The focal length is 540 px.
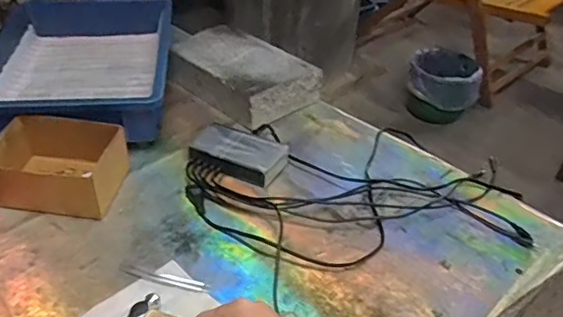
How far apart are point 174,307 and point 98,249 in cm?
12.8

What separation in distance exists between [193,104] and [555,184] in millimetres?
1162

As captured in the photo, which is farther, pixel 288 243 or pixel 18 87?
pixel 18 87

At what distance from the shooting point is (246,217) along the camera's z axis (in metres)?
0.670

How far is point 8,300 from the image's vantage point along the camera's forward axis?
1.785 feet

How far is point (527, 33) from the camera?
2041 mm

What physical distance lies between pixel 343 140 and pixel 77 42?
0.540m

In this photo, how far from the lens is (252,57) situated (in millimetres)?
888

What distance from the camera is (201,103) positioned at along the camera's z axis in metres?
0.890

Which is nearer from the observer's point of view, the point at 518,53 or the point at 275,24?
the point at 275,24

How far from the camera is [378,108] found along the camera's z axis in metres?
1.862

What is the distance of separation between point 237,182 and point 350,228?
0.525 feet

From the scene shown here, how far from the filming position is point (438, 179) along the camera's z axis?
0.760m

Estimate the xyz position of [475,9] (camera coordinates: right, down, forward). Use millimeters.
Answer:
(612, -466, 1784)

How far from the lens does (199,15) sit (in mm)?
2259

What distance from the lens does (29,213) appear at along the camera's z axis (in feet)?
2.123

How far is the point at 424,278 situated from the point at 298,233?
0.155m

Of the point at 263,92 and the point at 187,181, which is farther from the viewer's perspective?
the point at 263,92

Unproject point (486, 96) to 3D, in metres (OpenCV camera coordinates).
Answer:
(0.643, -0.191, 1.751)

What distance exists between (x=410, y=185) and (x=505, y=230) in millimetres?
127

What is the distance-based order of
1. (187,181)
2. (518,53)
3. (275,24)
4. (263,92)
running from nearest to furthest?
(187,181) < (263,92) < (275,24) < (518,53)

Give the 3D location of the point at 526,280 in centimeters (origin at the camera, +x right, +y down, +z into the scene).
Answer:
(27.2, 13.6, 60.4)

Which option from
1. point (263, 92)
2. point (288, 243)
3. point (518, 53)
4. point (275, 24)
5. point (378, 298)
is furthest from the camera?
point (518, 53)
